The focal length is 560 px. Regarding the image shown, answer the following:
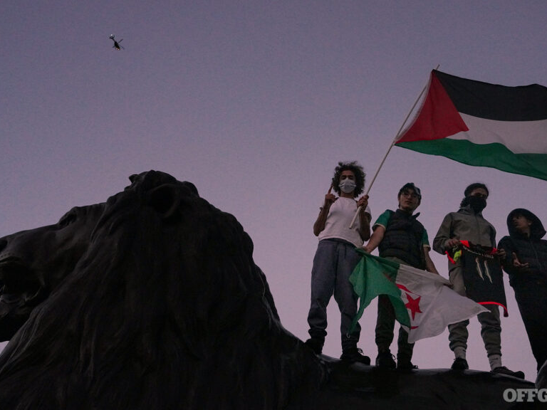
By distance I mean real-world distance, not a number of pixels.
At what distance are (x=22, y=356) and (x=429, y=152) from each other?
16.3ft

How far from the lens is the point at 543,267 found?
5.81 m

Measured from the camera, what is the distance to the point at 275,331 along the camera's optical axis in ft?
11.6

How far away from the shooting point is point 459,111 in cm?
702

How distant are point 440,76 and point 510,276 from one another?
2.86 metres

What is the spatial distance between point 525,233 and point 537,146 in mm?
1208

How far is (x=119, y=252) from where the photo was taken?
3.34 metres

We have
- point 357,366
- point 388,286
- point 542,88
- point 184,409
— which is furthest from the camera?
point 542,88

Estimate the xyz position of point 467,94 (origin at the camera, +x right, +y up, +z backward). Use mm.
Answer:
(2539, 1449, -7218)

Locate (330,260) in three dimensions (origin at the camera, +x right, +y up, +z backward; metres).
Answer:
(0.59, -0.57, -5.75)

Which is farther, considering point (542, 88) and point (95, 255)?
point (542, 88)

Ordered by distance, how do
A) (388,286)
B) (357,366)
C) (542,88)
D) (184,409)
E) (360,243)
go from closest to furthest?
(184,409) < (357,366) < (388,286) < (360,243) < (542,88)

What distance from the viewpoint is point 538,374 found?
3266mm

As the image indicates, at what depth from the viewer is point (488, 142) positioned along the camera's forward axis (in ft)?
22.2

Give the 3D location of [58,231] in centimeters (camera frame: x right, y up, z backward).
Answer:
(-139, -17, -374)

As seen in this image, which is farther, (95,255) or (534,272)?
(534,272)

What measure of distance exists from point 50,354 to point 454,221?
4.79 metres

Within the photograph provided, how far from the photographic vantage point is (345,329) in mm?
5348

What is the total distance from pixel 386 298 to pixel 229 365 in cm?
253

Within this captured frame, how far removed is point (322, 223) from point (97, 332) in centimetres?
342

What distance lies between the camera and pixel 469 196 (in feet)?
22.2

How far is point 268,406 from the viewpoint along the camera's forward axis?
307 cm

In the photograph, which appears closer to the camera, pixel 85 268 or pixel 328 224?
pixel 85 268
